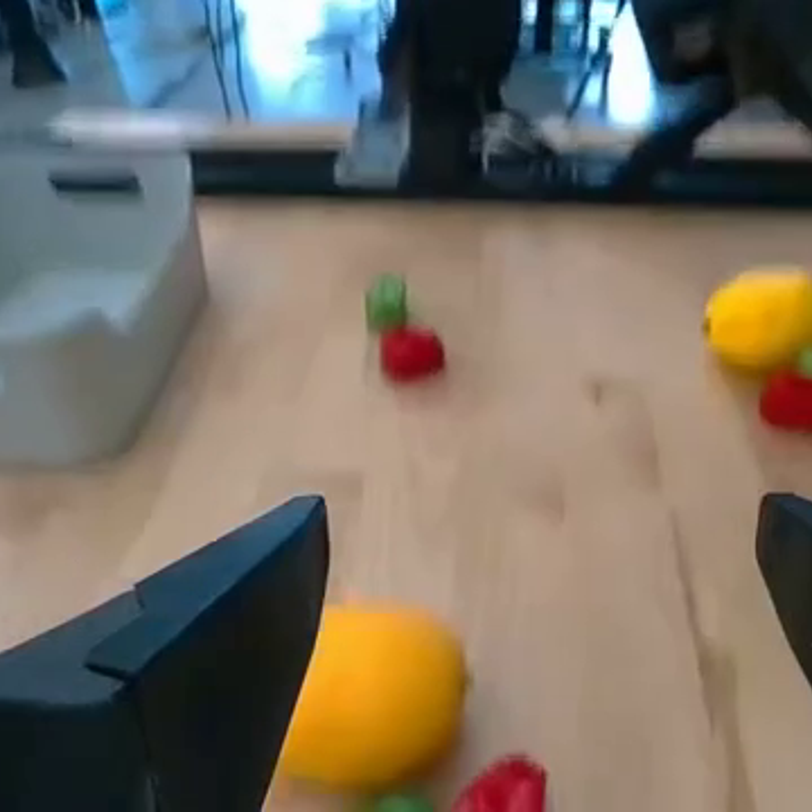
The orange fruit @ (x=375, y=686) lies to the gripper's left.
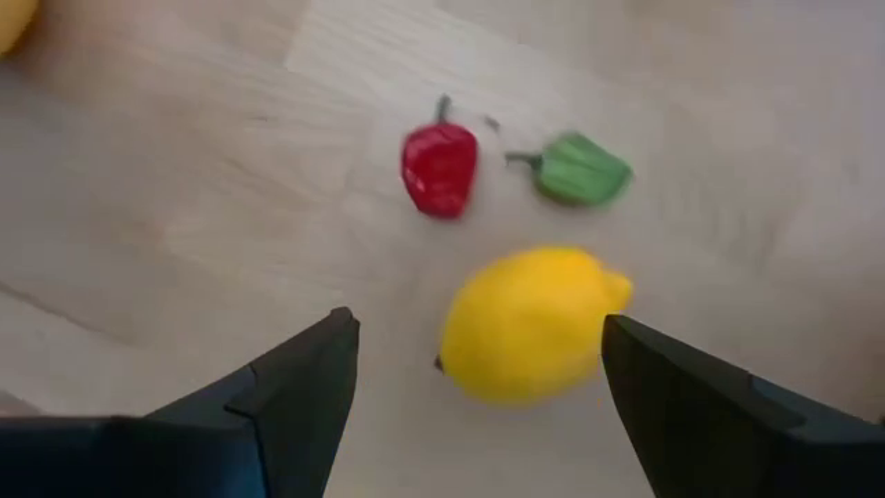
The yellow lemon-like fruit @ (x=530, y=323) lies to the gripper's right.
